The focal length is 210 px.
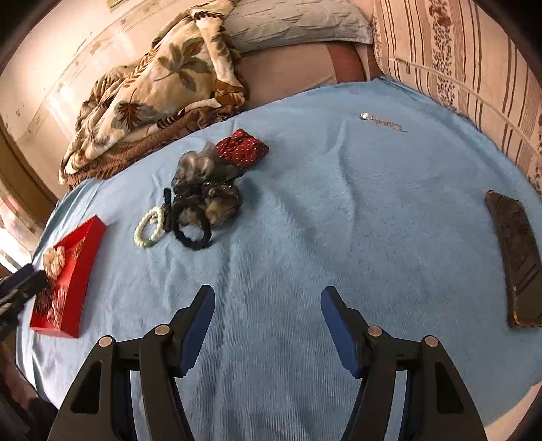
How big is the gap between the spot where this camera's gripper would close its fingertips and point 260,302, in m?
0.04

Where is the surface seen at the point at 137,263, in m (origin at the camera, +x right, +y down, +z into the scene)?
(-0.175, 0.039, 0.238)

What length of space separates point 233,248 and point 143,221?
179 millimetres

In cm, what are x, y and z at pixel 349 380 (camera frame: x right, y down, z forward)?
(5.5, 9.8, 10.6)

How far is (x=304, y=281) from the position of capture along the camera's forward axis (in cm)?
16.3

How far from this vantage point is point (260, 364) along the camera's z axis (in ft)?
0.43

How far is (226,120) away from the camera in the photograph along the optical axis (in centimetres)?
44.2

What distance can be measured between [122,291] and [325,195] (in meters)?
0.27

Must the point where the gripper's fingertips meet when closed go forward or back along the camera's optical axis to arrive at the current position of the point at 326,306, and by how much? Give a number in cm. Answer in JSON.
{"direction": "back", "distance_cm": 2.4}

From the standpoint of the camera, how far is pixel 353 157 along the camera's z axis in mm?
235

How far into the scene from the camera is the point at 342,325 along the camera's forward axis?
0.08 meters

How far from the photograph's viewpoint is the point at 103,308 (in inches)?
8.07

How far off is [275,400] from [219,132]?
17.91 inches

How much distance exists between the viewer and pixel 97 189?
1.584 ft

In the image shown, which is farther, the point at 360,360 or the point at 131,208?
the point at 131,208

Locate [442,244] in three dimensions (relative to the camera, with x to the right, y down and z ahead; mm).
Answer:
(156, 10, 136)

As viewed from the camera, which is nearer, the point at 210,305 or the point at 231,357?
the point at 210,305

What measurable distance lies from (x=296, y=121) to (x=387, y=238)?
10.78 inches

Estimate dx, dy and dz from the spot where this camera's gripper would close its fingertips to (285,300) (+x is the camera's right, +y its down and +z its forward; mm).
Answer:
(13, 16, 28)

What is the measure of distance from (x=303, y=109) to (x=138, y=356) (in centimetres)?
44.7

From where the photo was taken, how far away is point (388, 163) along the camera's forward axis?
21.3cm

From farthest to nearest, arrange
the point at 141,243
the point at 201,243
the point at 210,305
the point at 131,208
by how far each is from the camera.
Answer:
the point at 131,208, the point at 141,243, the point at 201,243, the point at 210,305

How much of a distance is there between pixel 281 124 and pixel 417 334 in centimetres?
36.7

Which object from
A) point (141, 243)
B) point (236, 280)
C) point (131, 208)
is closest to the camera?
point (236, 280)

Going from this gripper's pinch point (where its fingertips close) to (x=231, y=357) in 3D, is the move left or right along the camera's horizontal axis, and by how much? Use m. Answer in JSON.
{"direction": "left", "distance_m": 0.029}

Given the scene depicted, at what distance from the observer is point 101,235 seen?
309 millimetres

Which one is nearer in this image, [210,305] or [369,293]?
[210,305]
